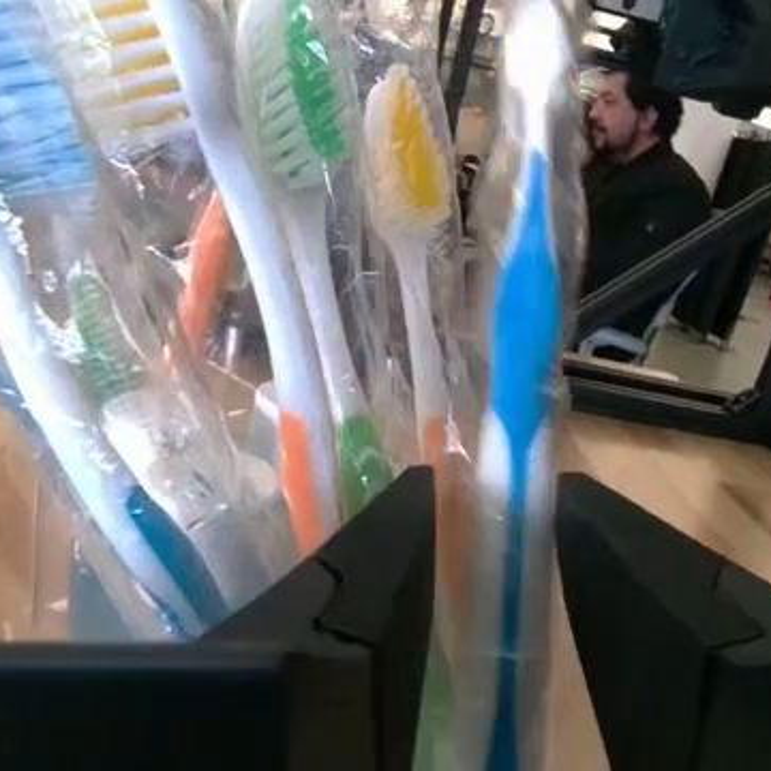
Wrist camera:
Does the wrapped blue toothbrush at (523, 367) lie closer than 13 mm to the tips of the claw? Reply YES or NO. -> NO
